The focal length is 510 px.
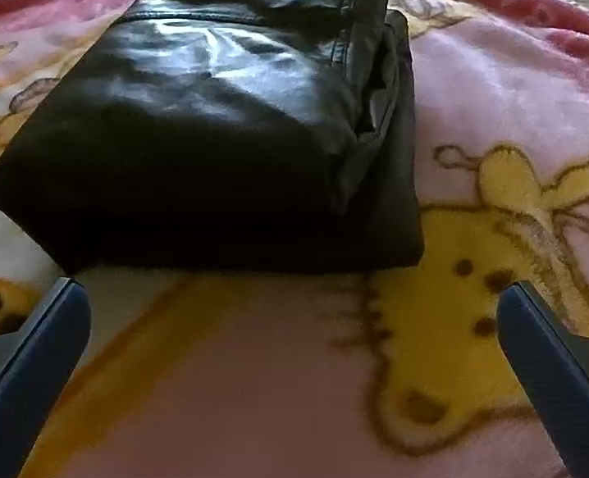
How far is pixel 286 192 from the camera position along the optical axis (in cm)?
20.9

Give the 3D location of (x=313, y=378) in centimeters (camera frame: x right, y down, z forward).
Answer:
(0.8, 6.1, 21.3)

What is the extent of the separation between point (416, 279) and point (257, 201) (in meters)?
0.09

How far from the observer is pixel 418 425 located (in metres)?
0.19

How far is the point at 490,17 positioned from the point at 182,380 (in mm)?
457

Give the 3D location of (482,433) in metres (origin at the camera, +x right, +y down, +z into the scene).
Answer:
(0.073, 0.079, 0.180)

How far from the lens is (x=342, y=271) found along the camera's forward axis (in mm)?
252

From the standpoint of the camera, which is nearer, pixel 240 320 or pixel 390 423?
pixel 390 423

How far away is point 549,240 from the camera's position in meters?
0.25

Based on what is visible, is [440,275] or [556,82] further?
[556,82]

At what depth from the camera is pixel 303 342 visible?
229mm

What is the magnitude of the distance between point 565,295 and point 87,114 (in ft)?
0.83

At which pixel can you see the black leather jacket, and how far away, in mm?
(233, 109), 218 mm

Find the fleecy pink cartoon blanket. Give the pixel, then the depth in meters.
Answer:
(545, 265), 0.237 meters

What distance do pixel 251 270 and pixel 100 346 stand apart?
0.284 feet

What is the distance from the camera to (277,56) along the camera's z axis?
0.829 feet

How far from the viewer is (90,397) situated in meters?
0.21

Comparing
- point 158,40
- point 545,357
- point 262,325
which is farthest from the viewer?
point 158,40

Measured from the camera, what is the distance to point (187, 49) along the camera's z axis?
0.875 feet
